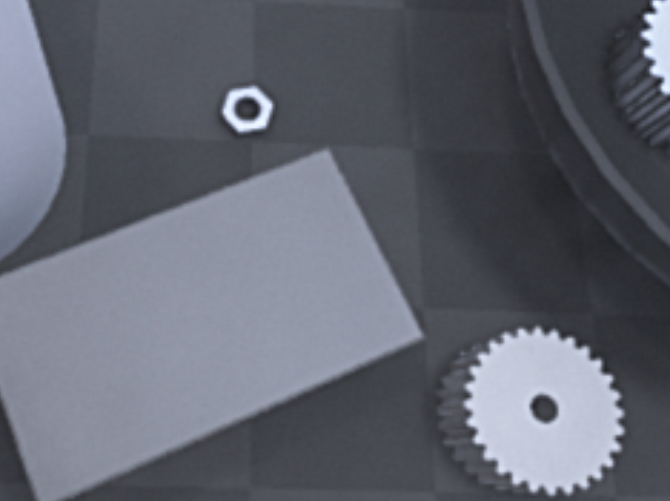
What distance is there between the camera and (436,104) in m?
0.239

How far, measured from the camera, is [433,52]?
0.798ft

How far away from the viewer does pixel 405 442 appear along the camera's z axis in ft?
0.688

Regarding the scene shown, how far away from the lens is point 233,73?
8.96 inches
